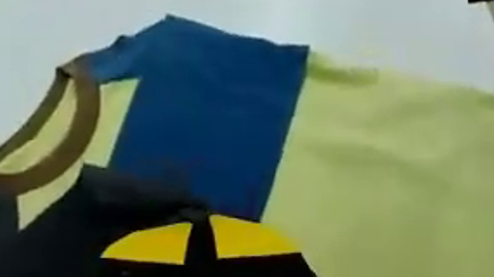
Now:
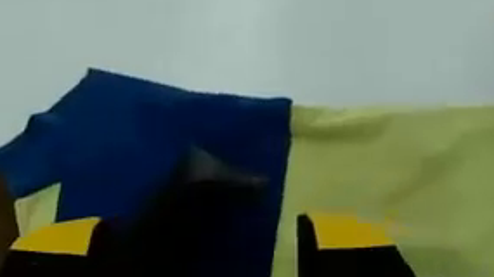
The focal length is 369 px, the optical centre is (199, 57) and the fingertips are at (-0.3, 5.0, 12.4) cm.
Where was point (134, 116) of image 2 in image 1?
[198, 45]
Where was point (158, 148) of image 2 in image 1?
[214, 64]
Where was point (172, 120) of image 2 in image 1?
[224, 50]
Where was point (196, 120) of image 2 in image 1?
[241, 52]
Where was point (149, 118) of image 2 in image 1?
[209, 48]
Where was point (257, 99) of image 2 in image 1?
[286, 44]
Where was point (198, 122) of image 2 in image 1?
[242, 53]
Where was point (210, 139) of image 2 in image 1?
[251, 63]
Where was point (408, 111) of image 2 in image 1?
[394, 72]
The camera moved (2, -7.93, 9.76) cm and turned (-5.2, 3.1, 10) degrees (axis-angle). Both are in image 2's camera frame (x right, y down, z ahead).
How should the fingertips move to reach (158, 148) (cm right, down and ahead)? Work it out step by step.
In image 1: (214, 64)
Lens distortion: small
Without the rotation = (214, 64) rotated by (5.2, -3.1, -10) degrees = (192, 30)
Shift in y = 30 − 148 = -118 px
Pixels from centre = 30 − 57 = -27 px
Depth = (focal length × move down − pixels from centre × move ahead) ÷ shift = (369 × (-7.93) − (-27) × 9.76) ÷ (-118) = (-2926.17 − (-263.52)) ÷ (-118) = -2662.65 ÷ (-118) = 22.6 cm
Right of the camera = (x − centre x) × depth ÷ focal length = (158 − 199) × 22.6 ÷ 369 = -2.5 cm
Down from the camera = (y − centre y) × depth ÷ focal length = (148 − 57) × 22.6 ÷ 369 = 5.6 cm
Offset = (right, down, depth) − fingertips = (-2.5, 5.6, 22.6) − (-0.3, 5.0, 12.4) = (-2.2, 0.6, 10.2) cm
Between the fingers? no
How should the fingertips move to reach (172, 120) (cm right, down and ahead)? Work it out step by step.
In image 1: (224, 50)
Lens distortion: small
Without the rotation = (224, 50) rotated by (5.2, -3.1, -10) degrees = (200, 14)
Shift in y = 14 − 120 = -106 px
Pixels from centre = 14 − 57 = -43 px
Depth = (focal length × move down − pixels from centre × move ahead) ÷ shift = (369 × (-7.93) − (-43) × 9.76) ÷ (-106) = (-2926.17 − (-419.68)) ÷ (-106) = -2506.49 ÷ (-106) = 23.6 cm
Right of the camera = (x − centre x) × depth ÷ focal length = (172 − 199) × 23.6 ÷ 369 = -1.7 cm
Down from the camera = (y − centre y) × depth ÷ focal length = (120 − 57) × 23.6 ÷ 369 = 4.0 cm
Offset = (right, down, depth) − fingertips = (-1.7, 4.0, 23.6) − (-0.3, 5.0, 12.4) = (-1.4, -1.0, 11.2) cm
Between the fingers? no
